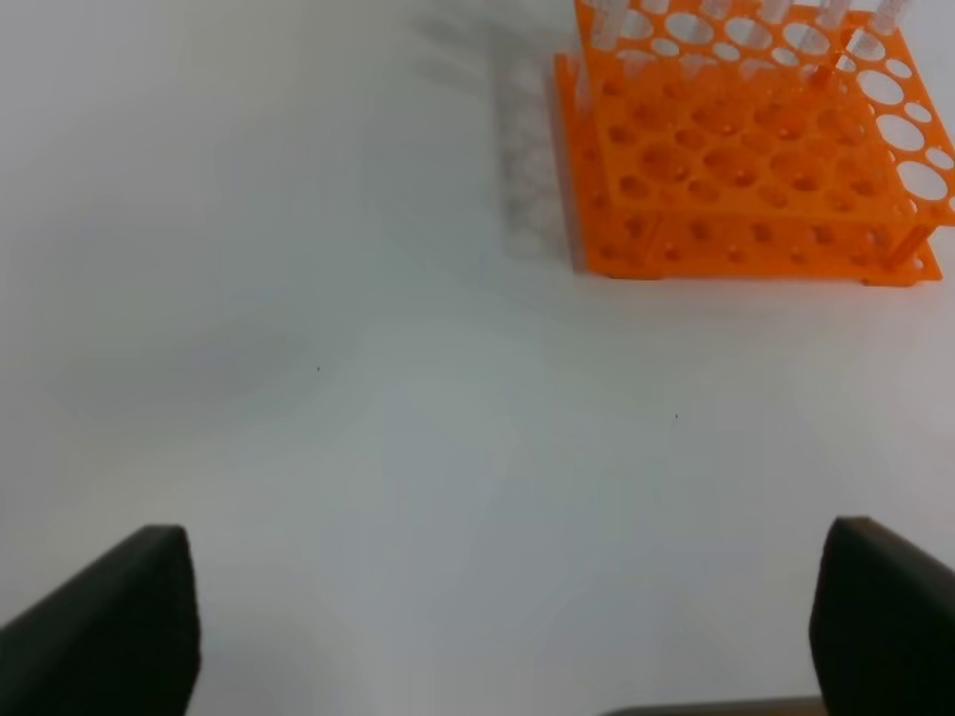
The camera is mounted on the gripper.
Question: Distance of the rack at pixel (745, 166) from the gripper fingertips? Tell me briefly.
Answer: 40.3 cm away.

